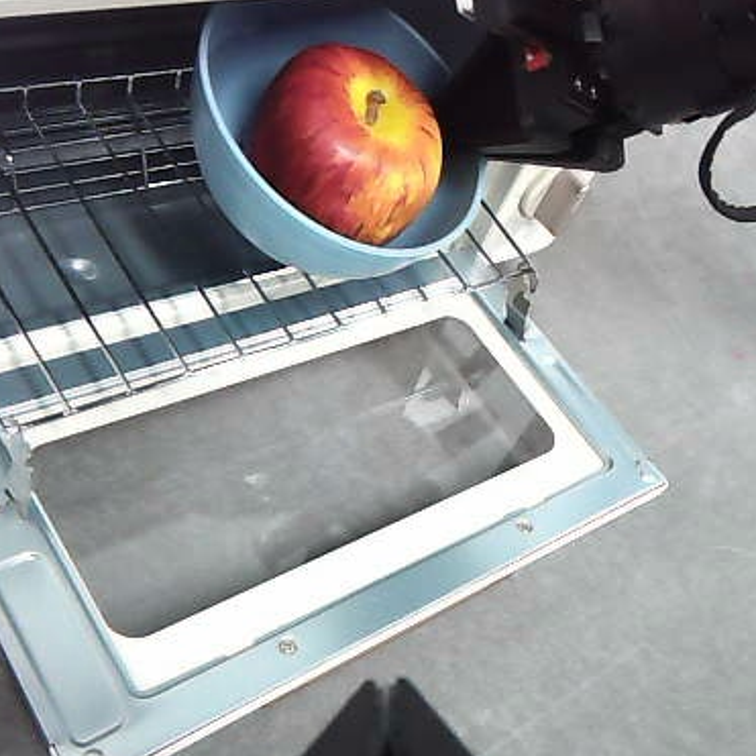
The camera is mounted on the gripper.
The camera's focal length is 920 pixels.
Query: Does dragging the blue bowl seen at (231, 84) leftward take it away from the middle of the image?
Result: yes
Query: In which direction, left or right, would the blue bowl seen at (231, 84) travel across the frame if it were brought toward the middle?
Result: right
